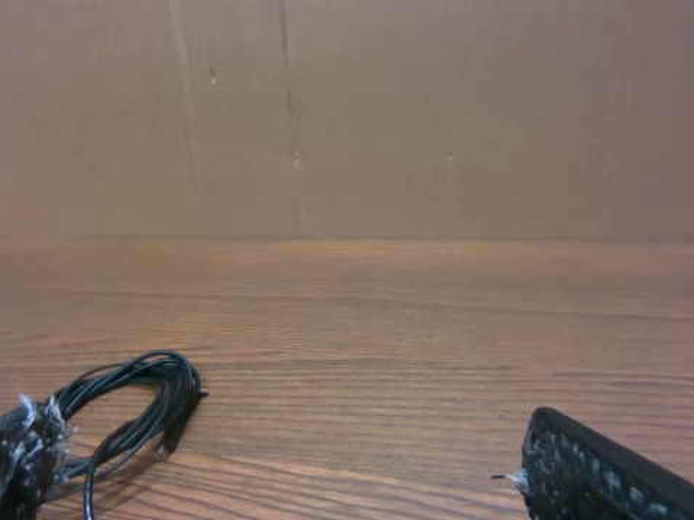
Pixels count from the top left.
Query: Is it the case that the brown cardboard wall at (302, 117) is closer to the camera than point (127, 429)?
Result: No
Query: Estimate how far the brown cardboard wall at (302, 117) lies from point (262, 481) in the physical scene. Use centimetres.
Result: The distance of point (262, 481) from the brown cardboard wall at (302, 117) is about 43.2 centimetres.
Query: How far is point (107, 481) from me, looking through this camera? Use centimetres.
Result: The distance from the camera to point (107, 481) is 30.0 centimetres.
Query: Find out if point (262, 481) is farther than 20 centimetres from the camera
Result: Yes
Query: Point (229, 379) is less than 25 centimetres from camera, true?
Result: No
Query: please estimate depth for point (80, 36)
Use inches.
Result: In this image, the depth of point (80, 36) is roughly 22.7 inches.
